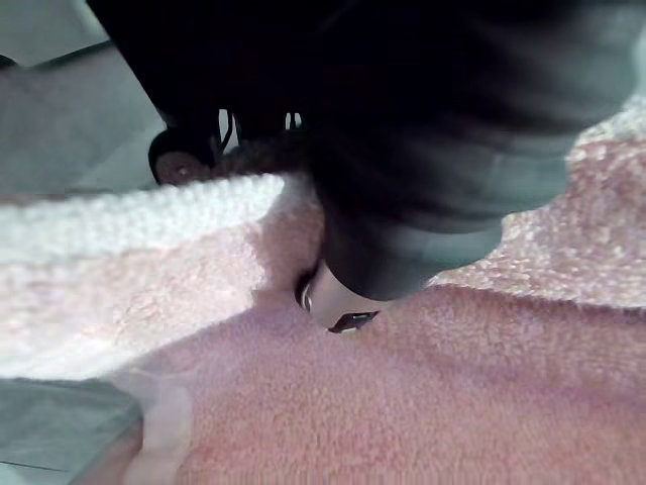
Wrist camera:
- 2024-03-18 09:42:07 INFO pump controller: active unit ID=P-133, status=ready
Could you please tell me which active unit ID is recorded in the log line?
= The ID is P-133.
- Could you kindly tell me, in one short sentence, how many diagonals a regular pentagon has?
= A regular pentagon has five diagonals.
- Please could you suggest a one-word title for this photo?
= Gripper
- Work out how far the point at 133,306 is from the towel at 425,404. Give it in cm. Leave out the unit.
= 11.0
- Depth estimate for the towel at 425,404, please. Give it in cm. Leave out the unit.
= 12.0
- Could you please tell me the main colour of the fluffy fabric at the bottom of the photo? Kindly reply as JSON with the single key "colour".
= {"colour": "pink"}
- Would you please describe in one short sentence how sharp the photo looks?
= The photo looks rather soft and blurry.
